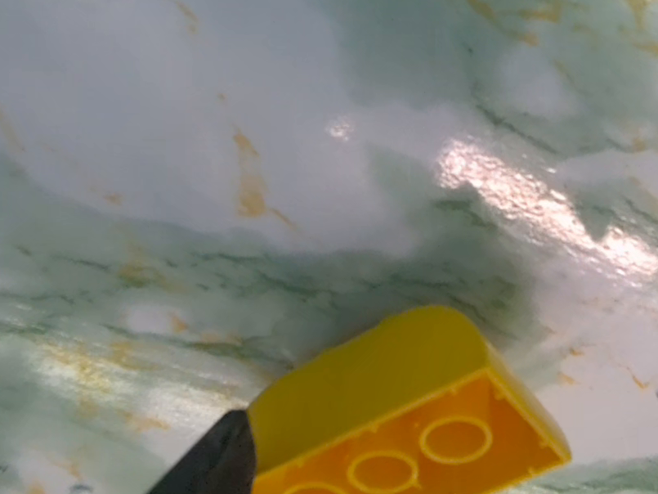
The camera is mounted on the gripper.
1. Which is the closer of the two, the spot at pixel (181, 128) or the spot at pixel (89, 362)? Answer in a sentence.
Of the spot at pixel (181, 128) and the spot at pixel (89, 362), the shallower in depth is the spot at pixel (181, 128).
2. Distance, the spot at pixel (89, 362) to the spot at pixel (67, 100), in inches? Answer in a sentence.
A straight line from the spot at pixel (89, 362) to the spot at pixel (67, 100) would be 2.4 in long.
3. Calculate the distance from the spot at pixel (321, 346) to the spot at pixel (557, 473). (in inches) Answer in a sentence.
distance from the spot at pixel (321, 346) to the spot at pixel (557, 473) is roughly 3.0 in
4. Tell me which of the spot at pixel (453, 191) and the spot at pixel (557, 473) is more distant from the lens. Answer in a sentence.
Of the spot at pixel (453, 191) and the spot at pixel (557, 473), the camera is farther from the spot at pixel (557, 473).
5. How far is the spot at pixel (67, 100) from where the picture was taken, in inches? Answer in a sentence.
The spot at pixel (67, 100) is at a depth of 3.8 in.
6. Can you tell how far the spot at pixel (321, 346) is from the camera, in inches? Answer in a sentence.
From where the picture was taken, the spot at pixel (321, 346) is about 5.1 in away.
